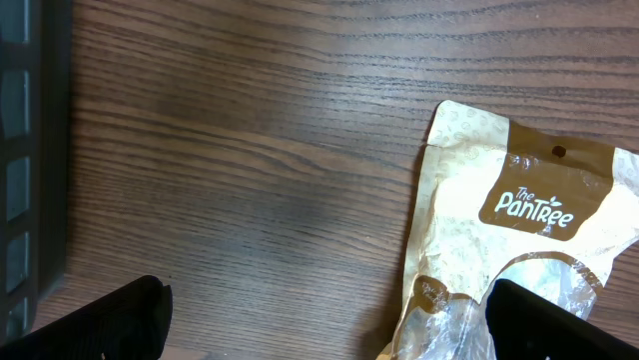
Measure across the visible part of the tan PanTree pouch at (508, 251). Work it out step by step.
Actual span ≈ 13.5 cm
Edges: (411, 229), (609, 274)
Span in the image = √((609 − 411)² + (274 − 229)²) = 203 px
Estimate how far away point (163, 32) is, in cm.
17.1
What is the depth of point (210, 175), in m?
0.19
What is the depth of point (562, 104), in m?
0.19
